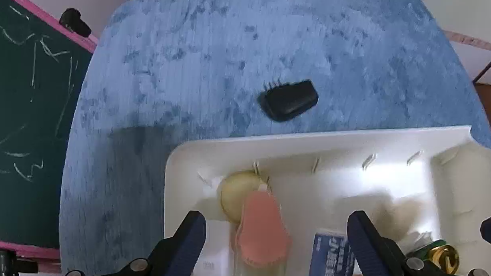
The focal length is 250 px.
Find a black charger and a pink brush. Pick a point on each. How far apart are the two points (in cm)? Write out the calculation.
Black charger: pixel (288, 100), depth ≈ 26.5 cm
Pink brush: pixel (262, 229), depth ≈ 19.7 cm
Gap in the image plane ≈ 12.4 cm
Depth gap = 26.5 - 19.7 = 6.8 cm
Straight-line distance = √(gap in the image plane² + depth gap²) = √(12.4² + 6.8²) = 14.1 cm
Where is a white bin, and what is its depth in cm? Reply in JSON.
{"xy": [178, 187], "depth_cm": 18.5}
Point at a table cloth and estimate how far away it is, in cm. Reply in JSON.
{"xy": [274, 36], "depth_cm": 32.6}
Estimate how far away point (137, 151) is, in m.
0.267
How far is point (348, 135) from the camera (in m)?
0.182
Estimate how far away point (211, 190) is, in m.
0.249
